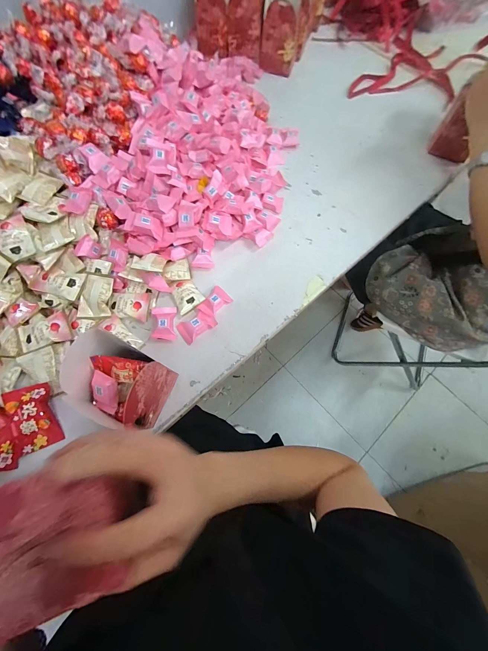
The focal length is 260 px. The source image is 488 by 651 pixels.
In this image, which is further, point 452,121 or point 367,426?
point 367,426

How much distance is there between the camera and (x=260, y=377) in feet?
3.57

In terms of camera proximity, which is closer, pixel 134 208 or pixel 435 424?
pixel 134 208

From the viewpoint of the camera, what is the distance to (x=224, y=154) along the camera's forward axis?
0.45 m

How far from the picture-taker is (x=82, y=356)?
0.910 ft

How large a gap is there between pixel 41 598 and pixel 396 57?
1.12 meters

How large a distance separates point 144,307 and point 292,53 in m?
0.69

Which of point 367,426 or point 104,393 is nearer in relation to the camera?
point 104,393

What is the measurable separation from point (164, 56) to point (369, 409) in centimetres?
122.5

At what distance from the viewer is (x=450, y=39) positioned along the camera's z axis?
74.2 centimetres

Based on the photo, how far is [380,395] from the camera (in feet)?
3.59

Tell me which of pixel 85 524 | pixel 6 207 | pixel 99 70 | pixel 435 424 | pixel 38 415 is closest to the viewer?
pixel 85 524

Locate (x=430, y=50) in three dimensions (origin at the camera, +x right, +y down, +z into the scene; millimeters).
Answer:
(515, -759, 724)

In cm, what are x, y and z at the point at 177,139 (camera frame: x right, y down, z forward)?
(-11.0, -30.9, 43.5)

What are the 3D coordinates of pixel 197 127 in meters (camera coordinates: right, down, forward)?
(-0.082, -0.347, 0.459)

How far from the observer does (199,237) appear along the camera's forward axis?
0.42 meters

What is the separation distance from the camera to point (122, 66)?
1.517 feet

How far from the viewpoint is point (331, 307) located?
3.946 ft

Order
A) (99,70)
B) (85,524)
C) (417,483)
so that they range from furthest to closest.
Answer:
(417,483)
(99,70)
(85,524)

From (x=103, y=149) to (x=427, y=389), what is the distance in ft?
4.39

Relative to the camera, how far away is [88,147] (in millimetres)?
403

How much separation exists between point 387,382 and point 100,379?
3.703 ft

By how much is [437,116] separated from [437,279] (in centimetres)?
37.1
